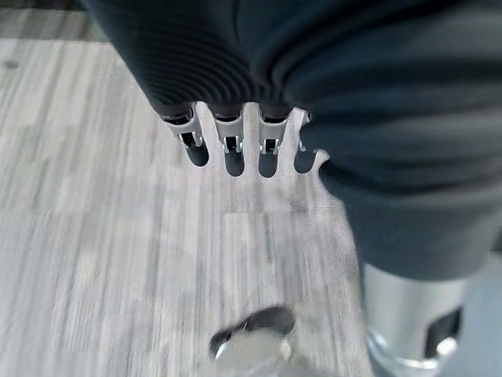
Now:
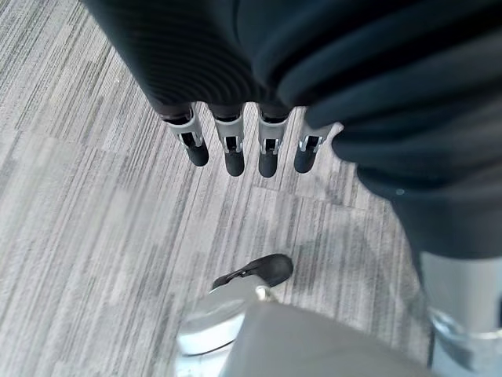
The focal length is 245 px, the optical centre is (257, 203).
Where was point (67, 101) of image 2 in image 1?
[4, 170]
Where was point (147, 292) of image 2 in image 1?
[138, 351]
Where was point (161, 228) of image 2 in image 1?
[139, 278]
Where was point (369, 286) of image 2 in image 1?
[350, 279]
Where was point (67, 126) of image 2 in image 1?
[10, 196]
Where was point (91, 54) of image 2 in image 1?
[23, 117]
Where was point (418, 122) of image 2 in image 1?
on the gripper
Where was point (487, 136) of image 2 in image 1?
on the gripper
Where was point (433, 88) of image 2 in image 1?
on the gripper
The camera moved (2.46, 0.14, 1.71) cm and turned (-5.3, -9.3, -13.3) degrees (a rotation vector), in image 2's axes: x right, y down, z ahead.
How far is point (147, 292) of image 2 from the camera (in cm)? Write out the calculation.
Same point in image 1: (138, 351)
Lens distortion: small
Without the rotation = (138, 351) rotated by (5.3, 9.3, 13.3) degrees = (163, 290)
Parallax in x = 163 - 147 = 16 px
Pixels from centre = 163 - 257 = -94 px
Depth = (focal length * move right - pixels from centre * move ahead) / parallax = (245 * 2.46 - (-94) * 1.71) / 16 = (602.7 - (-160.74)) / 16 = 763.44 / 16 = 47.7 cm
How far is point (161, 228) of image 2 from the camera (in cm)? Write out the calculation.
Same point in image 1: (139, 278)
Lens distortion: small
Without the rotation = (139, 278) rotated by (5.3, 9.3, 13.3) degrees = (176, 228)
Parallax in x = 176 - 161 = 15 px
Pixels from centre = 176 - 257 = -81 px
Depth = (focal length * move right - pixels from centre * move ahead) / parallax = (245 * 2.46 - (-81) * 1.71) / 15 = (602.7 - (-138.51)) / 15 = 741.21 / 15 = 49.4 cm
